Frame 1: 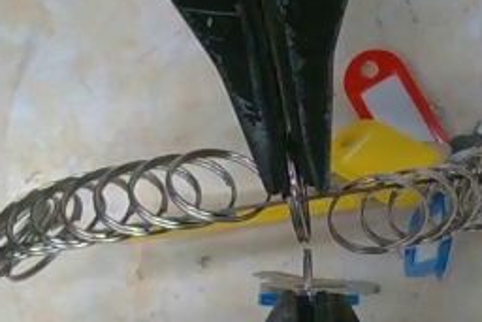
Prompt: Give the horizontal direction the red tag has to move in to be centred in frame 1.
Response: left

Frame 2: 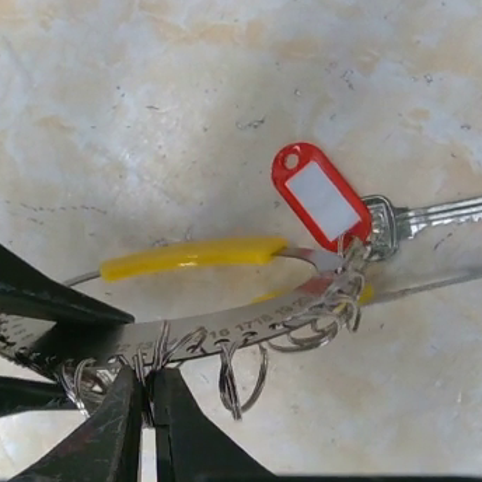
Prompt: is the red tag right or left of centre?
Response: right

